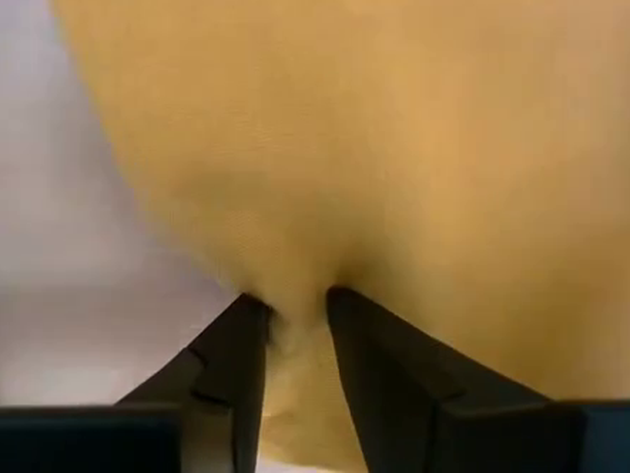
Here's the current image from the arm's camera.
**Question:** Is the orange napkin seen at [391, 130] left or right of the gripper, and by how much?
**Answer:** right: 0.7 in

